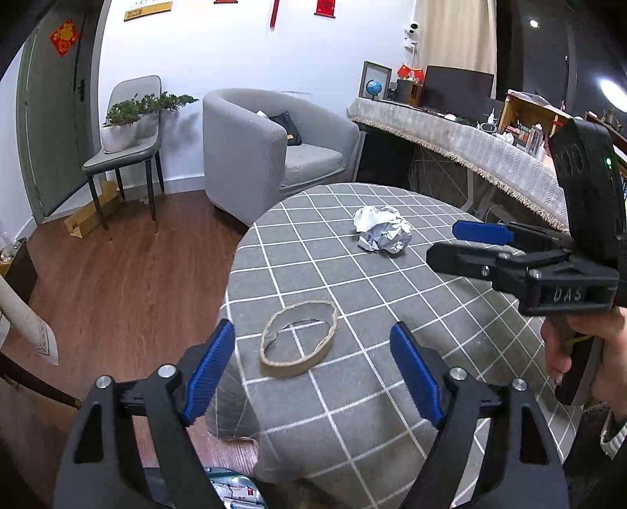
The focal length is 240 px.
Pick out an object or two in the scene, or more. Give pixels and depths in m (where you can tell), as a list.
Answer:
- flattened brown cardboard ring (300, 339)
- grey checked cloth (392, 298): 0.197 m
- long counter (470, 141): 0.763 m
- crumpled silvery-white paper ball (382, 235): 0.230 m
- teal bin (235, 490)

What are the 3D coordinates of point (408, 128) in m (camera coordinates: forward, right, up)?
(1.079, 0.519, 0.702)

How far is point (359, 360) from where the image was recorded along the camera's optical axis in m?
0.148

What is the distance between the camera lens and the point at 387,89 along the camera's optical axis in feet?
4.648

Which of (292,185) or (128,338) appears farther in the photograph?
(292,185)

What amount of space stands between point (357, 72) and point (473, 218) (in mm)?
1534

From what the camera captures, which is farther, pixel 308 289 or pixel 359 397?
pixel 308 289

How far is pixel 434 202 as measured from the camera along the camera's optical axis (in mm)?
405

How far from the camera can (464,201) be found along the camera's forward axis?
1256 millimetres

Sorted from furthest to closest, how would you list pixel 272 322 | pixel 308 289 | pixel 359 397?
1. pixel 308 289
2. pixel 272 322
3. pixel 359 397

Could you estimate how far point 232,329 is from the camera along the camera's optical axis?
0.110 metres

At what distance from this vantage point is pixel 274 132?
2.356 ft

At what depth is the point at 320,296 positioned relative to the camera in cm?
18.9

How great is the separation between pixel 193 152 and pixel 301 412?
160.8 cm

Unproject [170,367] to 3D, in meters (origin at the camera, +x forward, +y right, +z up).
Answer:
(0.071, -0.052, -0.040)

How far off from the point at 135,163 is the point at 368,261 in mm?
1132

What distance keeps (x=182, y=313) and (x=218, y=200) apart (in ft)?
1.894

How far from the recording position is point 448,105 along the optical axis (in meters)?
1.158
